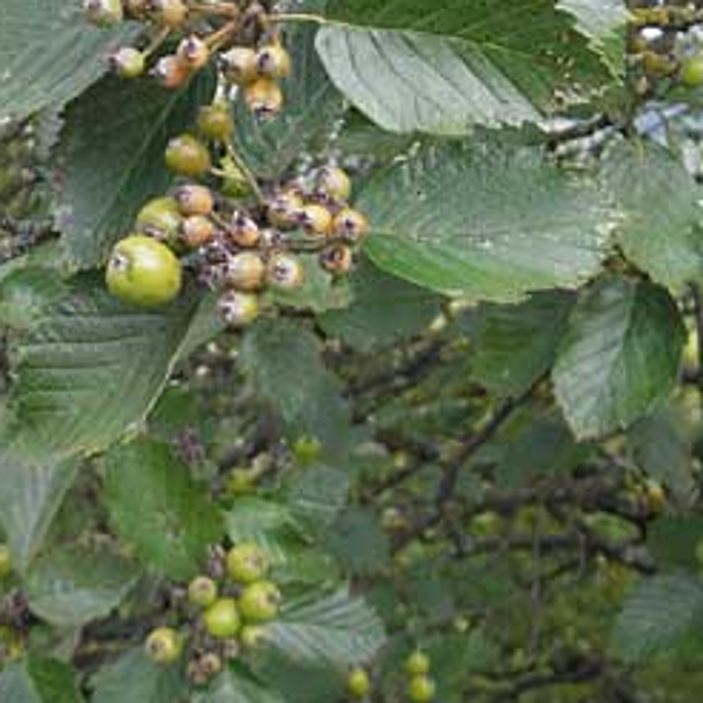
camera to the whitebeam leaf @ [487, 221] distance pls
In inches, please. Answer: 17.7 inches
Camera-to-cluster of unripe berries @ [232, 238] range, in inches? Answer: 16.8 inches
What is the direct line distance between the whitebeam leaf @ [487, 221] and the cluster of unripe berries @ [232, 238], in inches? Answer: 2.2 inches
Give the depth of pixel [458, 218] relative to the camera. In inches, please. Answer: 17.8 inches
